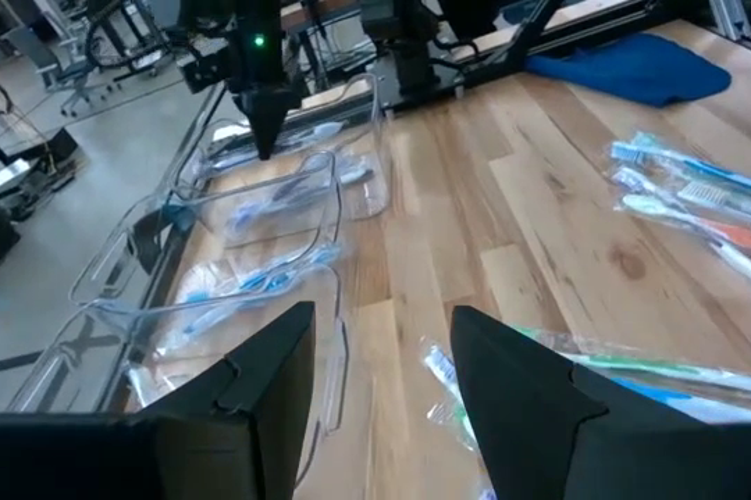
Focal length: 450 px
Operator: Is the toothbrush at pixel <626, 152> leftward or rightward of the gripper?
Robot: Looks like right.
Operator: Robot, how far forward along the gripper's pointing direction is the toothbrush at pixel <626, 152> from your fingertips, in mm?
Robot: That'd be 358 mm.
